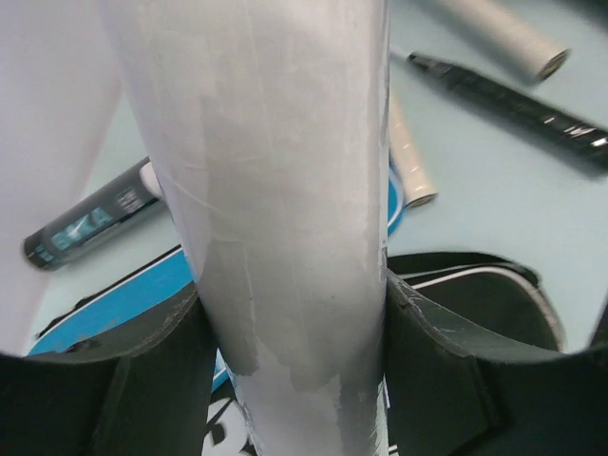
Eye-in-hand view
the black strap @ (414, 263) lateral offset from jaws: right by 10.4cm
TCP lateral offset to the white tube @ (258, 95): left by 0.8cm
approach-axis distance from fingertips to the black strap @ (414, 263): 11.8cm
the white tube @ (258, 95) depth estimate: 7.2cm
